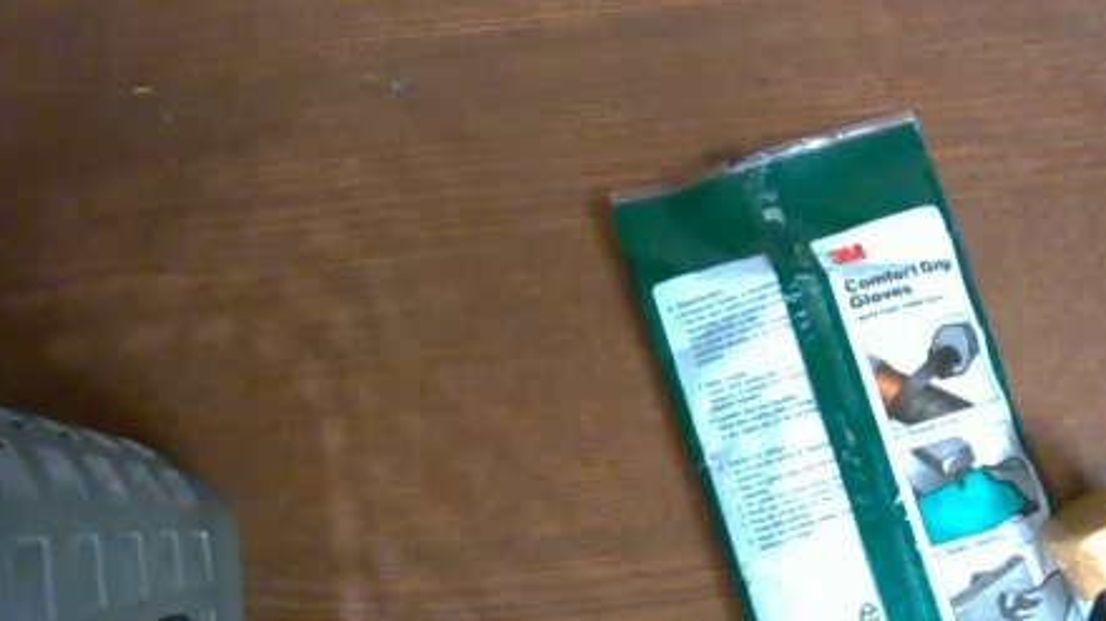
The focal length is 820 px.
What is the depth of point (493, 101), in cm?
38.1
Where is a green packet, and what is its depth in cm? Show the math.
Pixel: (818, 330)
Endpoints: (728, 546), (1028, 451)
Span in the image = sqrt((1028 - 728)^2 + (546 - 451)^2) = 315 px
Physical span: about 12.8 cm
Distance = focal length * physical span / span in the image = 820 * 12.8 / 315 = 33.3 cm
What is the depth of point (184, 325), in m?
0.376
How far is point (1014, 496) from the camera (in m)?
0.325
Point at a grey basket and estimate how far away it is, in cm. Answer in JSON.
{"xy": [21, 536], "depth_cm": 21.5}
